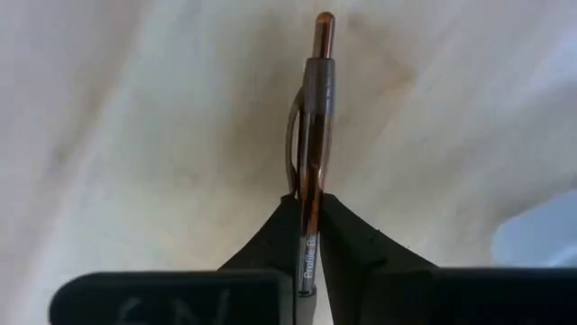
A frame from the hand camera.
closer to camera (the surface at column 511, row 206 vs the surface at column 322, row 128) - The surface at column 322, row 128
viewer distance to the surface at column 24, row 288 - 13.1 cm
distance camera to the surface at column 317, row 95 - 10.0 cm
Euclidean distance the surface at column 24, row 288 to the surface at column 317, row 95 - 15.4 cm
the surface at column 126, row 133 depth estimate - 11.1 cm
